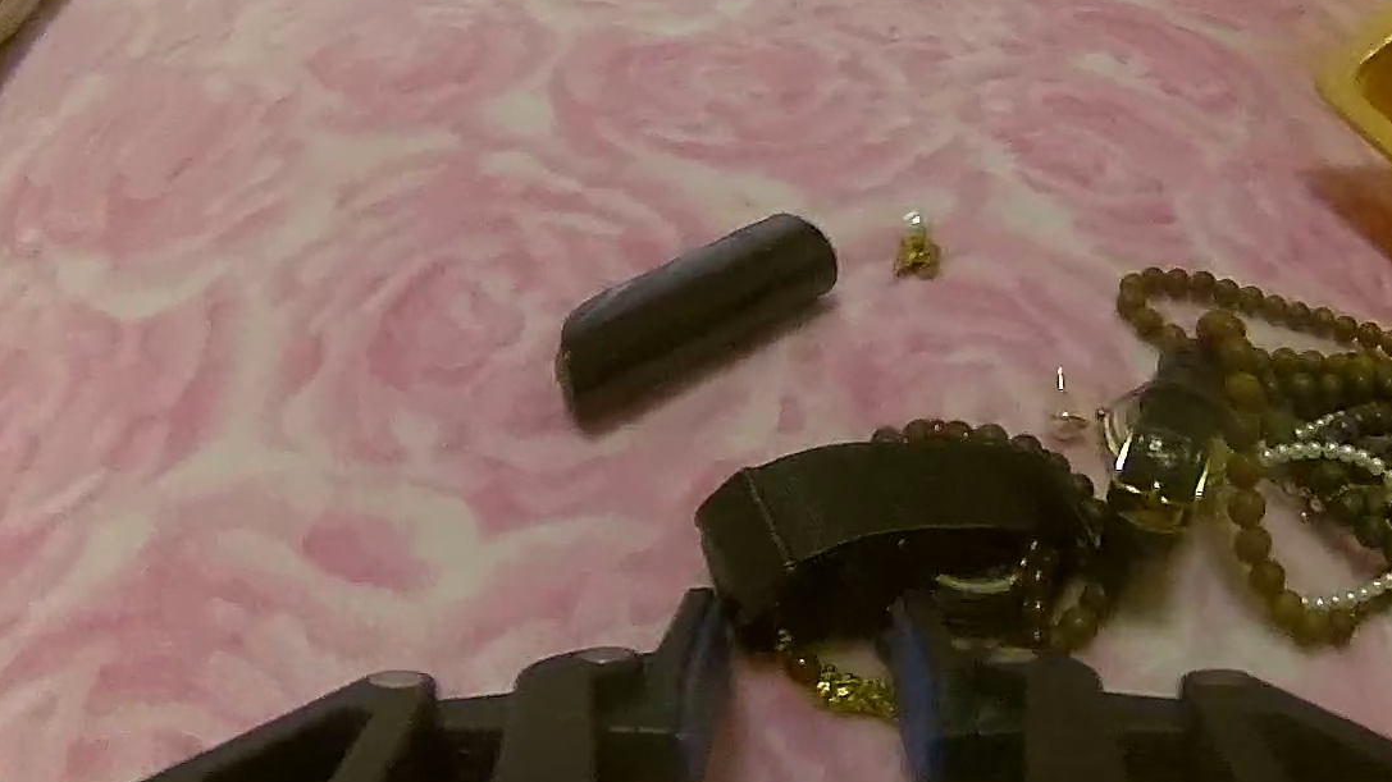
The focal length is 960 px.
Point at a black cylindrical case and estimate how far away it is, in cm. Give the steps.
Position in the image: (698, 323)
Edge pixels: (666, 262), (717, 361)
Span in pixels = sqrt((717 - 666)**2 + (361 - 262)**2) = 111 px
Real span ~ 2.5 cm
Depth = focal length * real span / span in pixels = 960 * 2.5 / 111 = 21.6 cm
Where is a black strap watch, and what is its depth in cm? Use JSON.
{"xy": [890, 515], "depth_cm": 16.0}
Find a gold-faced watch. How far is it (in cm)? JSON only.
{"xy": [1159, 457], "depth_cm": 16.1}
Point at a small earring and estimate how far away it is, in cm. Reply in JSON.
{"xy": [916, 246], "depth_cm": 25.1}
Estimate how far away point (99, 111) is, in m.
0.283
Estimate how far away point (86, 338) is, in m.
0.200
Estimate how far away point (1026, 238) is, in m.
0.264
